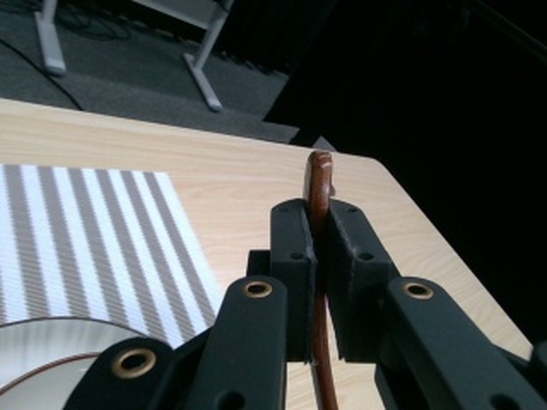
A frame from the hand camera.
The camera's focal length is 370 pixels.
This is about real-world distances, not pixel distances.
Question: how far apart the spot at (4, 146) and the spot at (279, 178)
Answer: 30.3 centimeters

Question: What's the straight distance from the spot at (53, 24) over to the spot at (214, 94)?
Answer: 79.0 centimeters

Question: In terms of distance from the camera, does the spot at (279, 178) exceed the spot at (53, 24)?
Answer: no

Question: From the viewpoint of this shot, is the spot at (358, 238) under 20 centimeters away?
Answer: yes

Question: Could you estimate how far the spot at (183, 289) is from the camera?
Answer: 30.4 centimeters

